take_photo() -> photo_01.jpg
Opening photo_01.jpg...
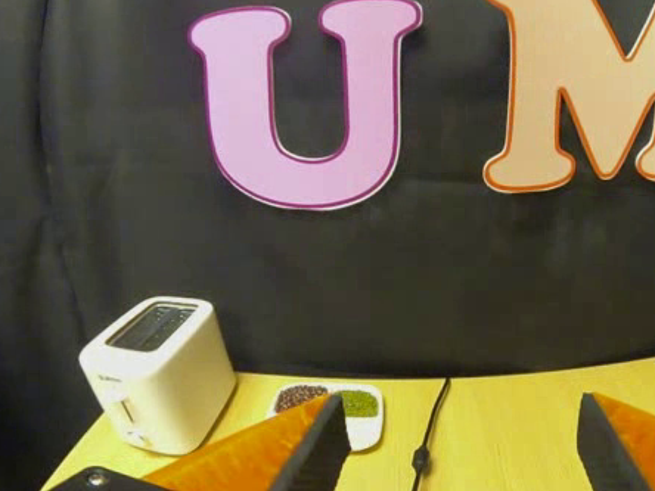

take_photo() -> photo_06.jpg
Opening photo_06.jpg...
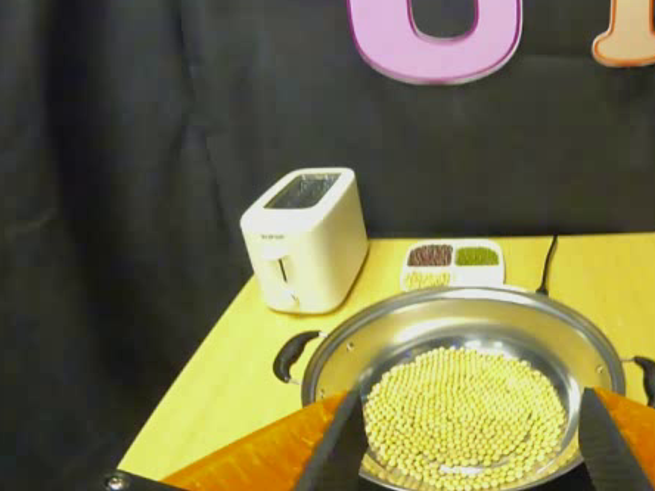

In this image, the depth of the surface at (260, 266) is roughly 642 millimetres.
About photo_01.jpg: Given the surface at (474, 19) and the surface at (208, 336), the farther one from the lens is the surface at (208, 336).
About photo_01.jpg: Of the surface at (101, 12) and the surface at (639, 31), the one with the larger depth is the surface at (101, 12).
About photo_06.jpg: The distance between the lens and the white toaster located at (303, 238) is 601 millimetres.
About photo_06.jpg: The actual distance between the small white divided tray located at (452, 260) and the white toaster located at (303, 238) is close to 252 millimetres.
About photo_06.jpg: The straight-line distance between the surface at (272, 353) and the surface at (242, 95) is 467 millimetres.
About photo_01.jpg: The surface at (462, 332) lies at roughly 635 millimetres from the camera.
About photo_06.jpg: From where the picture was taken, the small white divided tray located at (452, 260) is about 712 millimetres away.
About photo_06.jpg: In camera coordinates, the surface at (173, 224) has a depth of 792 millimetres.
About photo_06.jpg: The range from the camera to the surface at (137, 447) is 470 millimetres.
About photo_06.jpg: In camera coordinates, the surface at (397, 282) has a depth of 707 millimetres.
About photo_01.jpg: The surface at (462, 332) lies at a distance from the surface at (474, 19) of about 470 millimetres.
